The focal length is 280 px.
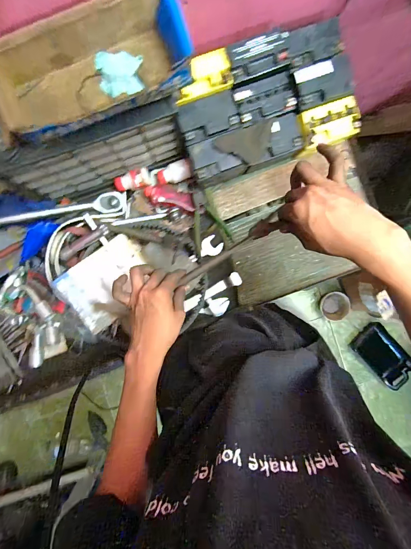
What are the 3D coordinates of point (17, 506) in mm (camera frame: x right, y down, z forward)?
(-816, 1003, 1222)

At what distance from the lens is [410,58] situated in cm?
111.1

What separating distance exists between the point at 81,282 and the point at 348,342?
1.352 m

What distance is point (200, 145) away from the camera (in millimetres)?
527

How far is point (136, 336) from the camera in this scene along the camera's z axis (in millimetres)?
419

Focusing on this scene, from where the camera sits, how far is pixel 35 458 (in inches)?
51.99

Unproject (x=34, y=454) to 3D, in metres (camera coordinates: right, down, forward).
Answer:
(-0.802, 0.845, 1.324)

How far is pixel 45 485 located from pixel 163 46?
174.6 centimetres

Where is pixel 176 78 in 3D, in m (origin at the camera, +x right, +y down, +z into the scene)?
(-0.038, -0.259, 0.374)

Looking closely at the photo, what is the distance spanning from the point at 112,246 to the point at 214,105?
1.068ft

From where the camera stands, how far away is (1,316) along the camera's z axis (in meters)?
0.598

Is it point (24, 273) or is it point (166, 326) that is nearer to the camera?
point (166, 326)

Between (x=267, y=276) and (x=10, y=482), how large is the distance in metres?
1.473

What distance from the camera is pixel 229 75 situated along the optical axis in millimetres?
506

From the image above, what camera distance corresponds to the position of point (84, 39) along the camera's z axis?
1.234ft

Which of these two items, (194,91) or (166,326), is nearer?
(166,326)

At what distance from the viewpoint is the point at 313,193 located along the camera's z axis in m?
0.342

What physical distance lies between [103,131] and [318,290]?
4.044 feet

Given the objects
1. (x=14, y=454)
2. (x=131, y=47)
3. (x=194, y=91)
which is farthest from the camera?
(x=14, y=454)

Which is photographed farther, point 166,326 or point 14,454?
point 14,454

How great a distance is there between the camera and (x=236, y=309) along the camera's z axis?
24.96 inches

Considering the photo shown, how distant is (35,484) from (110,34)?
5.627 ft

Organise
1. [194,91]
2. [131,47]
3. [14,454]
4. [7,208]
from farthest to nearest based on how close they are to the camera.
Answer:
[14,454] > [7,208] > [194,91] > [131,47]
